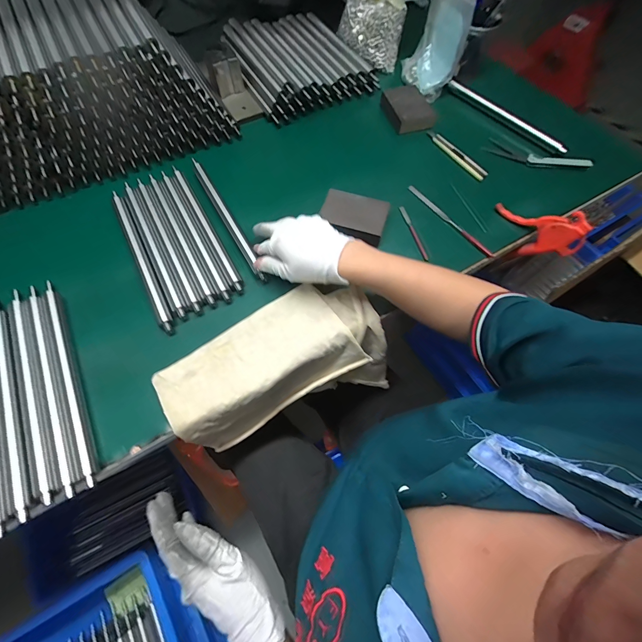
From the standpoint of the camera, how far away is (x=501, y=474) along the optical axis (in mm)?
190

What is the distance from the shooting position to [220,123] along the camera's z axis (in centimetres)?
56.3

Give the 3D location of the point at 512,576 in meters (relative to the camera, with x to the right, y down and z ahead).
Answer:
(0.099, 0.132, 0.166)

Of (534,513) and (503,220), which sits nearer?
(534,513)

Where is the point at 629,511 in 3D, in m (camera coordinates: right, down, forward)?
(0.140, 0.086, 0.146)

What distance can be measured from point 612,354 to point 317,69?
2.246 feet

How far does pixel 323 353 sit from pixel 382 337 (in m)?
0.085

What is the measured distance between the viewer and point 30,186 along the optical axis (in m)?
0.496

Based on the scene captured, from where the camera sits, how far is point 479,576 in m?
0.174

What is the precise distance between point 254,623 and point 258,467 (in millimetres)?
225

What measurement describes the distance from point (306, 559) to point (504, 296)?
315 mm

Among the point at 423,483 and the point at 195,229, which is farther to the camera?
the point at 195,229

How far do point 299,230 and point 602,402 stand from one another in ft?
1.073

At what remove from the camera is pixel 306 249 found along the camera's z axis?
1.239ft

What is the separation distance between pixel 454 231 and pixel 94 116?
1.848 ft

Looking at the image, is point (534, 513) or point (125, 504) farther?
point (125, 504)

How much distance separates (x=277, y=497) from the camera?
0.474m

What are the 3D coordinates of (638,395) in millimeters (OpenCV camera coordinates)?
(178, 42, 181)

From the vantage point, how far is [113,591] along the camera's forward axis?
24.98 inches

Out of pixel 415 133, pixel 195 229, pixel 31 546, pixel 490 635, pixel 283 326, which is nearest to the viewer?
pixel 490 635

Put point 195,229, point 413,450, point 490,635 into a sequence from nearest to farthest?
point 490,635 < point 413,450 < point 195,229

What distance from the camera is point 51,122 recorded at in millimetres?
451

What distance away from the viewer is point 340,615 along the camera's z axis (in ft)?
0.718
